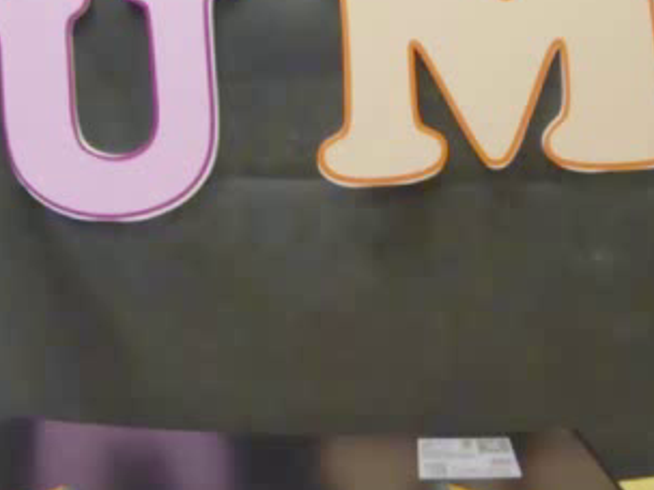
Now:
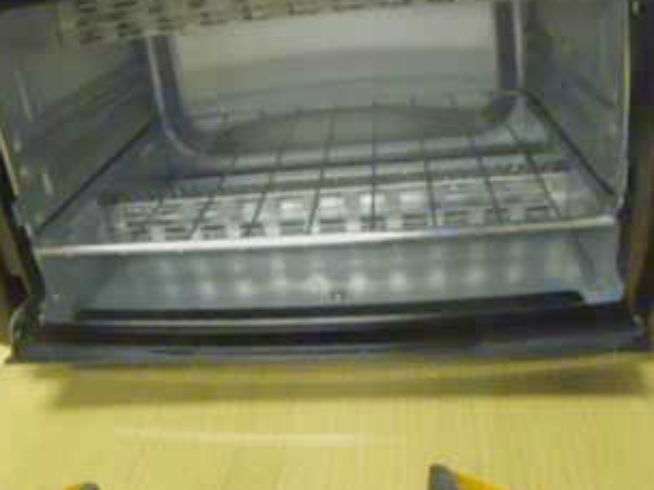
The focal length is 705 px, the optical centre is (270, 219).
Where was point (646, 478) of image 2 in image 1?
out of view
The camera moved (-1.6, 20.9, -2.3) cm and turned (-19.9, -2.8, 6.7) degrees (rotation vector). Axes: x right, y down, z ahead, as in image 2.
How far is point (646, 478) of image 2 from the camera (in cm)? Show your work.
Match in image 1: out of view, so can't triangulate
Depth by eye ~ 20.9 cm
